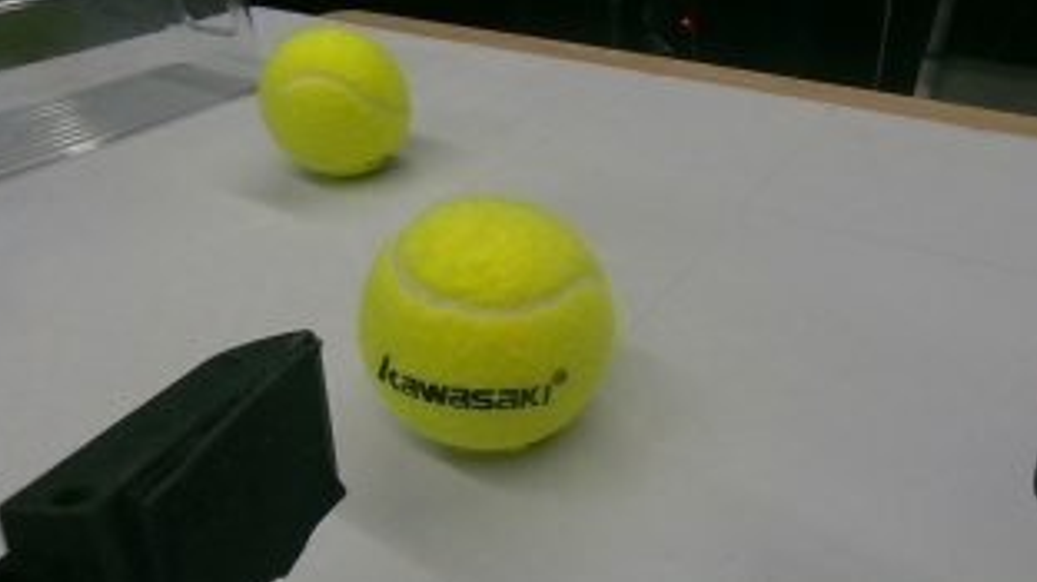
Q1. open gripper how much for the tennis ball at 486,294, in inches? Digits only.
A1. 2.4

Q2. Is the container at 88,44 or the tennis ball at 486,294 the nearer one?
A2. tennis ball

